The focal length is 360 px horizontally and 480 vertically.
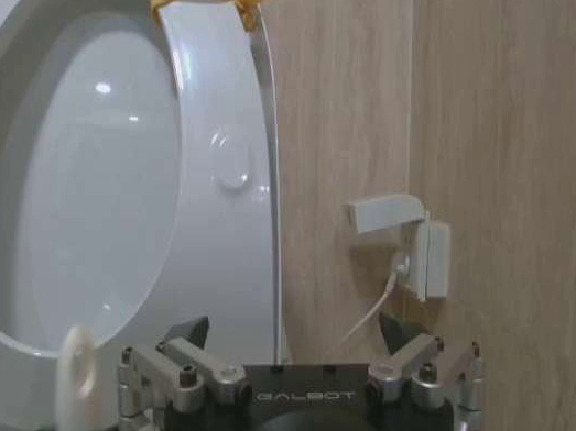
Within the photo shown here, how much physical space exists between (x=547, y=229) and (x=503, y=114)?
140 mm

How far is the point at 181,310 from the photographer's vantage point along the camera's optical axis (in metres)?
0.28

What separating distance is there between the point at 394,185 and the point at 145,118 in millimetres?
465

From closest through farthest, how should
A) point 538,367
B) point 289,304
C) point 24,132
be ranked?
point 24,132 < point 538,367 < point 289,304

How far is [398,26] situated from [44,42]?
23.01 inches

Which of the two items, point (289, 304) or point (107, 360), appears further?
point (289, 304)

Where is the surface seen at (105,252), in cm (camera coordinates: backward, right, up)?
(-35.5, -18.6, -2.8)

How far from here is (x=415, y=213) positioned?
567mm

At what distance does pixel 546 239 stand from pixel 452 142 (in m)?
0.23

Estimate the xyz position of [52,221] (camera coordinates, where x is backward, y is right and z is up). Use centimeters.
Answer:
(-35.3, -23.9, -0.4)

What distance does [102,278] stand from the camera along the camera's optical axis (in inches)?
13.85

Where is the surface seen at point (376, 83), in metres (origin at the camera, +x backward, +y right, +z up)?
(-0.676, 0.168, 0.190)

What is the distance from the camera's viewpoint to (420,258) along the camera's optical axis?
0.57 m

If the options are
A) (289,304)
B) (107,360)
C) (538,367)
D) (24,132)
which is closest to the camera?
(107,360)

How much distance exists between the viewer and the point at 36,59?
35.6 cm

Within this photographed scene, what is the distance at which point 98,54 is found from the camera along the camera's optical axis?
38.0 centimetres

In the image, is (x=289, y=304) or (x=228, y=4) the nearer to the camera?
(x=228, y=4)

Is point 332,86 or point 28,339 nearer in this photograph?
point 28,339

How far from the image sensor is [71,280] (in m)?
0.35

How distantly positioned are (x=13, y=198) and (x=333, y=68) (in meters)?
0.53

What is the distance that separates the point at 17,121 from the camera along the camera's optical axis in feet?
1.12

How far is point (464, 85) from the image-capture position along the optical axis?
0.59 metres

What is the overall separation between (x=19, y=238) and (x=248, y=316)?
245 millimetres
